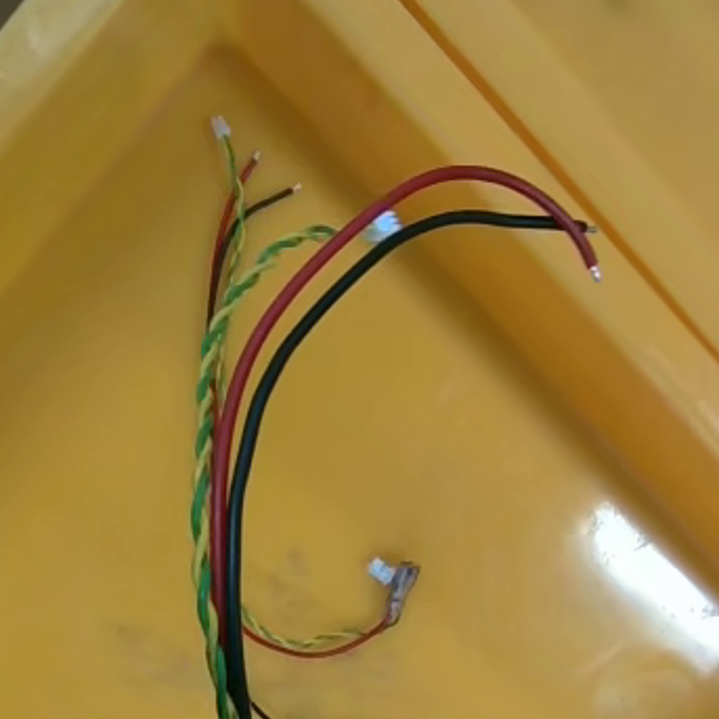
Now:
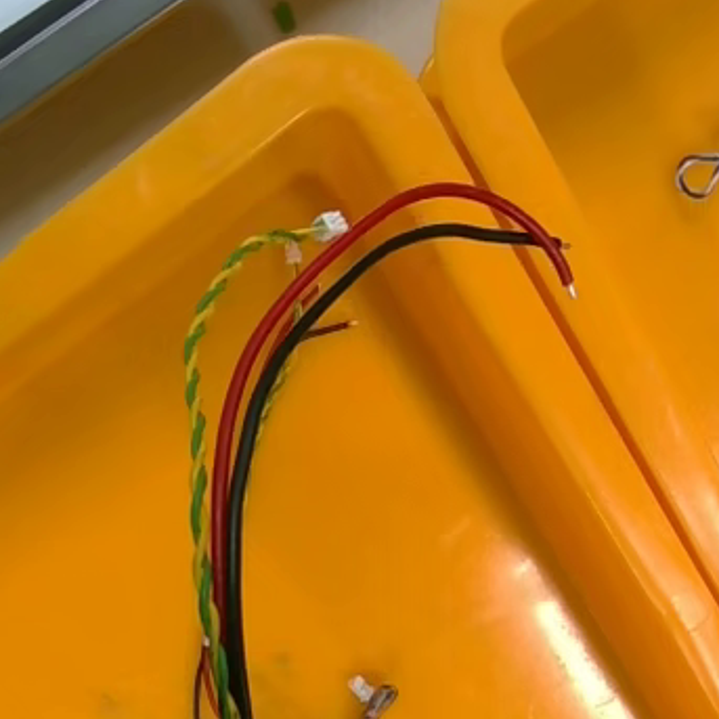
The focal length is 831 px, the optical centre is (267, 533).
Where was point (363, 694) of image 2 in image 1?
[385, 577]
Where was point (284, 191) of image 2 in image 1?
[199, 64]
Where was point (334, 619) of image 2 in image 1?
[339, 502]
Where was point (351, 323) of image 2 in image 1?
[294, 188]
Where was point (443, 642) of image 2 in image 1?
[457, 507]
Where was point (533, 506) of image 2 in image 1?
[521, 341]
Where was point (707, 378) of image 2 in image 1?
[677, 170]
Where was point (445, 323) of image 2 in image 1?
[381, 148]
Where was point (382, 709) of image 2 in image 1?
[407, 588]
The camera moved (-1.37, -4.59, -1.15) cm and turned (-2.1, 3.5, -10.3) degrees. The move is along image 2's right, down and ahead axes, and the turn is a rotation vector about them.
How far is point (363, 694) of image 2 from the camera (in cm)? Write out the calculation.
Same point in image 1: (385, 577)
Lens distortion: small
Corrected for the turn = (385, 577) rotated by (2.1, -3.5, 10.3) degrees = (327, 562)
Shift in y = 562 - 694 = -132 px
Pixels from centre = 562 - 533 = 29 px
Depth = (focal length * move down - pixels from centre * move ahead) / shift = (831 * (-4.59) - 29 * (-1.15)) / (-132) = (-3814.29 - (-33.35)) / (-132) = -3780.94 / (-132) = 28.6 cm
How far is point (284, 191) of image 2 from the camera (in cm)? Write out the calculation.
Same point in image 1: (199, 64)
Lens distortion: small
Corrected for the turn = (199, 64) rotated by (2.1, -3.5, 10.3) degrees = (236, 12)
Shift in y = 12 - 191 = -179 px
Pixels from centre = 12 - 533 = -521 px
Depth = (focal length * move down - pixels from centre * move ahead) / shift = (831 * (-4.59) - (-521) * (-1.15)) / (-179) = (-3814.29 - 599.15) / (-179) = -4413.44 / (-179) = 24.7 cm
